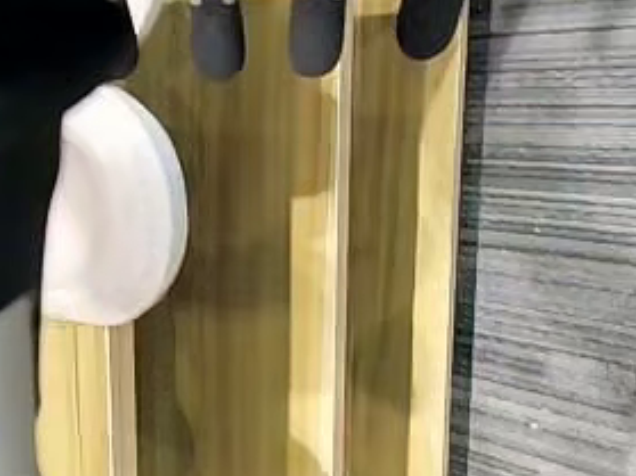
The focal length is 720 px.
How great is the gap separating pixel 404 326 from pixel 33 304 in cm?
57.8

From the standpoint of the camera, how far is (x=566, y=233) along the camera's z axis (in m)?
0.667

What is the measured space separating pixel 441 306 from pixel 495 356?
0.393 feet

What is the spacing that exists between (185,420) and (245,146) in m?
0.206

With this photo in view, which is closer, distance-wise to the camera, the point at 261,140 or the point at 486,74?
the point at 261,140

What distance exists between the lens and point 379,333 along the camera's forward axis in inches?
25.22

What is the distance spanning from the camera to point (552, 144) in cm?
66.1

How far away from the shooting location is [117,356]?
11.55 inches

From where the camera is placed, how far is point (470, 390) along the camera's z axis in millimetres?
729

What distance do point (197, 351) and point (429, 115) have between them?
0.873 feet

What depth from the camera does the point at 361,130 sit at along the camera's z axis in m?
0.616

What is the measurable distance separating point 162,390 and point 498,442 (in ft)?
1.157

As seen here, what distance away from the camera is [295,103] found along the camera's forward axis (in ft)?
1.424

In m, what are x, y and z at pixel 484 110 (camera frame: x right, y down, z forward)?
(0.145, -0.115, 0.683)

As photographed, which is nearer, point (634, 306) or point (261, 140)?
point (261, 140)

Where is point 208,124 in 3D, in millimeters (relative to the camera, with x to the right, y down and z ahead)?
(-71, -74, 462)

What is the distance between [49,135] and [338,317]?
39.4cm

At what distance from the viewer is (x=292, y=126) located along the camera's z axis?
1.433 ft

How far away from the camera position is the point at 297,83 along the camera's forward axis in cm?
43.1

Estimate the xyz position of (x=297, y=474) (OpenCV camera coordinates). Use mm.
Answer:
(-15, 153, 474)
